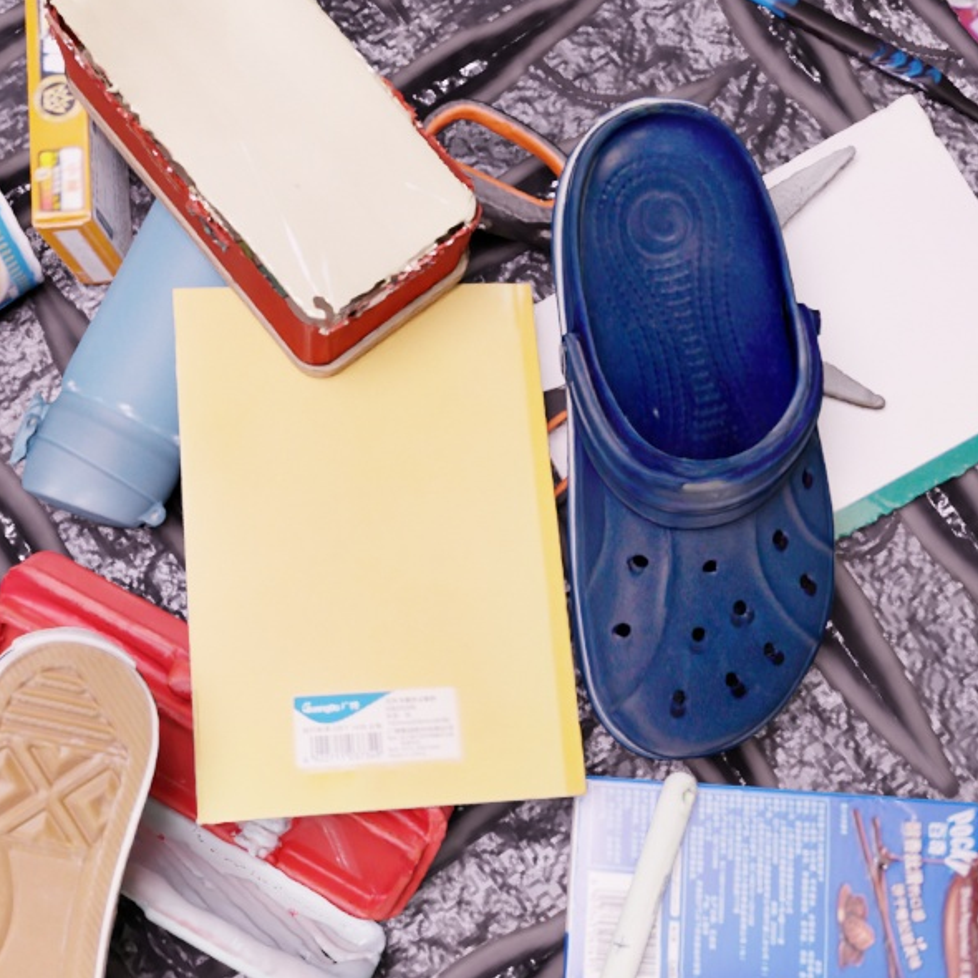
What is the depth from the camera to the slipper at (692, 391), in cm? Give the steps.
Opposite edges: (671, 99), (713, 754)
Real size across the line of sight ~ 24.5 cm
Size in the image = sqrt((713 - 671)**2 + (754 - 99)**2) = 656 px
Focal length ~ 1520 px
Depth = focal length * real size / size in the image = 1520 * 24.5 / 656 = 56.8 cm
